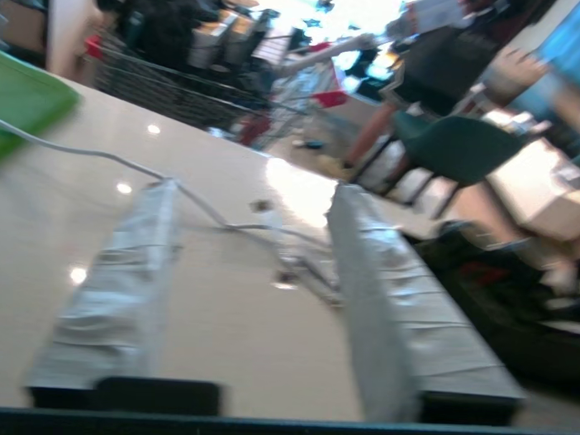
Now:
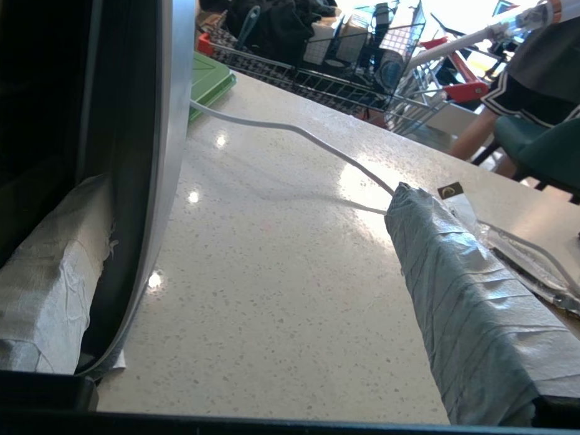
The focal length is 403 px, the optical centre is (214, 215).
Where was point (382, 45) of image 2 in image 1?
[254, 54]
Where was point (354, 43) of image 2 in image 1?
[239, 48]
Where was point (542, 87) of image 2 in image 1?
[430, 82]
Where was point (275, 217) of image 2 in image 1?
[89, 241]
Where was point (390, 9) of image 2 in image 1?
[269, 17]
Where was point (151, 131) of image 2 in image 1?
out of view
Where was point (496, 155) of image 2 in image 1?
[394, 145]
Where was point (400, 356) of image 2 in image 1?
[171, 364]
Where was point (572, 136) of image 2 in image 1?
[448, 131]
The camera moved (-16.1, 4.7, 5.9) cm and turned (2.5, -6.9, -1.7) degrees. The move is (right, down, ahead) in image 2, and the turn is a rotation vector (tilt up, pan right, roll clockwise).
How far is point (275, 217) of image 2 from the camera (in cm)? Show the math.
Same point in image 1: (89, 241)
Lens distortion: small
Corrected for the turn = (89, 241) rotated by (-2.5, 6.9, 1.7) degrees = (139, 255)
Parallax in x = 139 - 275 = -136 px
Pixels from centre = 139 - 214 = -75 px
Depth = (focal length * move right - pixels from centre * move ahead) / parallax = (403 * (-16.1) - (-75) * 5.9) / (-136) = (-6488.3 - (-442.5)) / (-136) = -6045.8 / (-136) = 44.5 cm
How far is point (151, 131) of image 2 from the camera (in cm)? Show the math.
Same point in image 1: out of view, so can't triangulate
Depth by eye ≈ 11.8 cm
